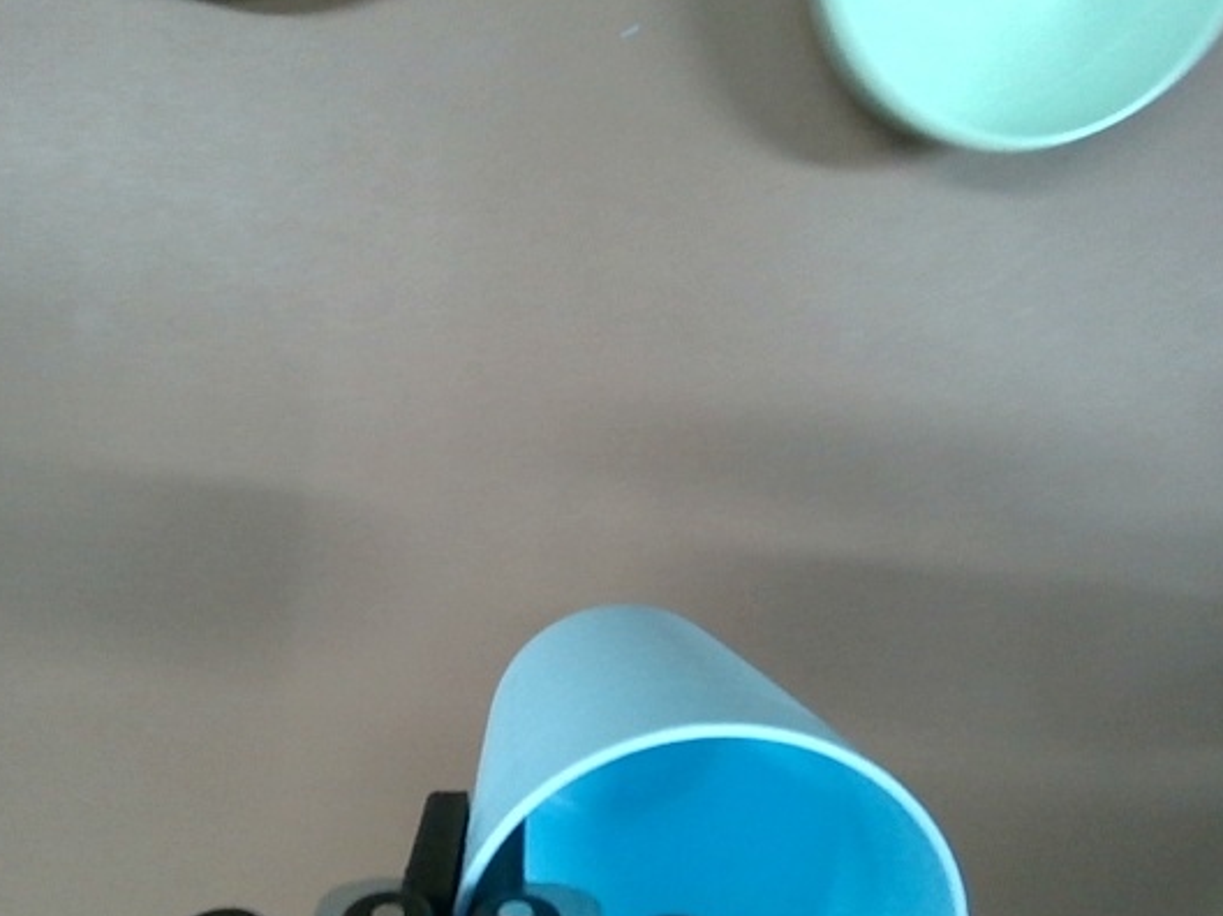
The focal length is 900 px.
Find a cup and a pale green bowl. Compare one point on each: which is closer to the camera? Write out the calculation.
Cup: at (669, 782), depth: about 23.5 cm
Pale green bowl: at (981, 61), depth: about 31.0 cm
Depths: 23.5 < 31.0
Closer to the camera: cup
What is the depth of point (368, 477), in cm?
35.8
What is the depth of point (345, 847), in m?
0.400
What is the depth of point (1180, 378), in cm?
35.8
